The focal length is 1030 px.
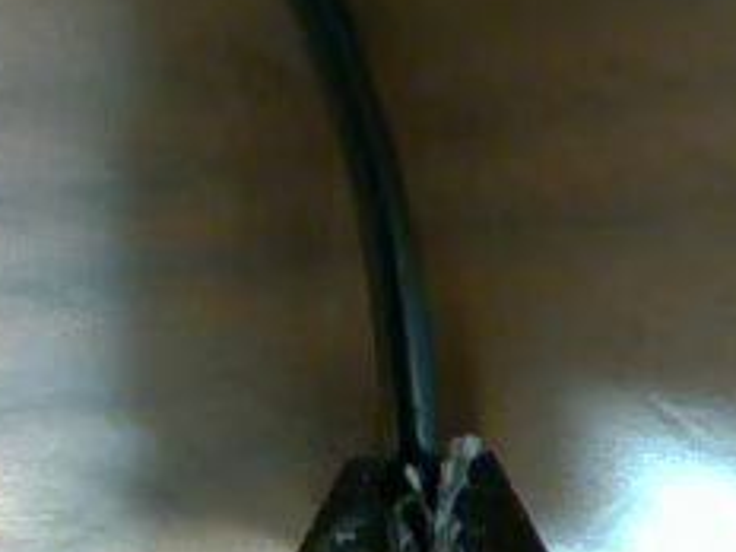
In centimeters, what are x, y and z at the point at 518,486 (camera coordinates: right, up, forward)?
(1.5, -2.0, 10.0)

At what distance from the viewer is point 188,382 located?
0.333 feet

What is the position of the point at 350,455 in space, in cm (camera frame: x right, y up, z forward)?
(-0.2, -1.7, 10.2)

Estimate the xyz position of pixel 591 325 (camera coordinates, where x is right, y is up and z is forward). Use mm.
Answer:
(21, -4, 95)

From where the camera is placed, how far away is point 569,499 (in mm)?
100

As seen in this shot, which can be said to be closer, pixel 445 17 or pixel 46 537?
pixel 445 17

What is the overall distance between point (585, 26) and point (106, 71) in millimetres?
43

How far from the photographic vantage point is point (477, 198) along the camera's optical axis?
9.2 cm

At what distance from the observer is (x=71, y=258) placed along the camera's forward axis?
99mm

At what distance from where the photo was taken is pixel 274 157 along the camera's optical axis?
0.307 feet

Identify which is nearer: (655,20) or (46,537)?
(655,20)

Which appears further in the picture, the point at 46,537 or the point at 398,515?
the point at 46,537

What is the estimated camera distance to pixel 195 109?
93 millimetres

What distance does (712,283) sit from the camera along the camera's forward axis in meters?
0.092

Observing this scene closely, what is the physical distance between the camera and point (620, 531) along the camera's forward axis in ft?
0.329

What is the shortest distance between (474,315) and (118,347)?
3.5 cm

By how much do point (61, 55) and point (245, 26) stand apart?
17 millimetres

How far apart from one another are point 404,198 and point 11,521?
0.054 m

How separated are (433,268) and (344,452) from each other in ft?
0.068

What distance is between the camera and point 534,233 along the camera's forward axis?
9.3cm
